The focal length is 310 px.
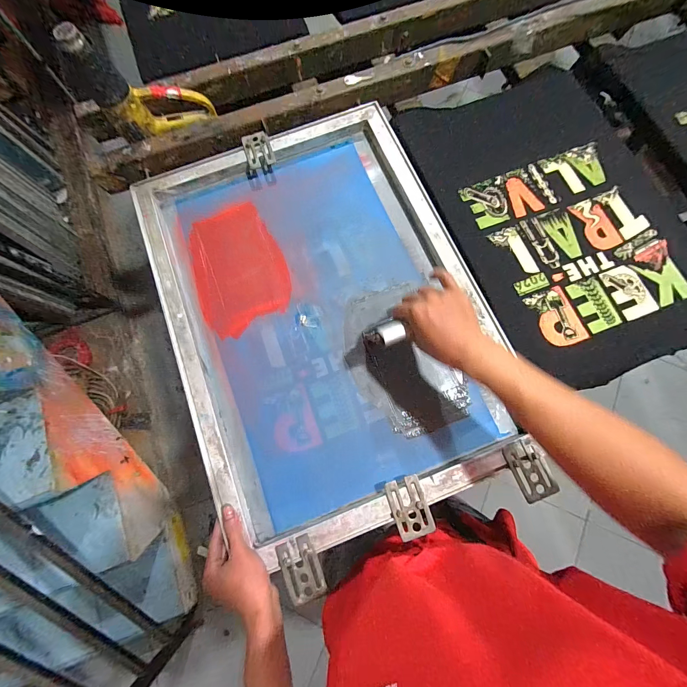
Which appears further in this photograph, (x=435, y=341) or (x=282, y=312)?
(x=282, y=312)

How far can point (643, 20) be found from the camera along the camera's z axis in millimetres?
704

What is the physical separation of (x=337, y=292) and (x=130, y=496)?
1.13 metres

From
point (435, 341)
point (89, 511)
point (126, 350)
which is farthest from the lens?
point (126, 350)

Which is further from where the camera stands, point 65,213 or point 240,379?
point 65,213

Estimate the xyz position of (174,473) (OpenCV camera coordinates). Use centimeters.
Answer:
(-77.7, 59.8, 141.4)

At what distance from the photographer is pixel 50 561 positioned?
920 mm

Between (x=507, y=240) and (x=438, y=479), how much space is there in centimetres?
44.3

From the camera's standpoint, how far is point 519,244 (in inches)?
22.36

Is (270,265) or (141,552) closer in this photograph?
(270,265)

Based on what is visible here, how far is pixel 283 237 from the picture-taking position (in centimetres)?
58.0

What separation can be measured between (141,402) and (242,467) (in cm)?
119.8

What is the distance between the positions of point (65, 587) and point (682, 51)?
7.224 feet

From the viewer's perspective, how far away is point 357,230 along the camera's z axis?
0.58 m

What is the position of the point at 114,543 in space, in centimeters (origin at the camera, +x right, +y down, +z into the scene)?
(-78.2, 68.4, 105.1)

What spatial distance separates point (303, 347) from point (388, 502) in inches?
10.79

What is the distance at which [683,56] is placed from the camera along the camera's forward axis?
0.68 metres

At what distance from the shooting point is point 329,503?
46.8 cm

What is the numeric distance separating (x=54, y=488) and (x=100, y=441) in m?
0.20

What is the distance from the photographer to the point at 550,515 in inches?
47.29

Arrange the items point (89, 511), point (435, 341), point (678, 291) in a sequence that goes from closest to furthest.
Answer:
1. point (435, 341)
2. point (678, 291)
3. point (89, 511)

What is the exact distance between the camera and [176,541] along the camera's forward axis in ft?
4.06

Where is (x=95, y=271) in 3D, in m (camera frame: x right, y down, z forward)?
(-1.234, -0.358, 1.527)
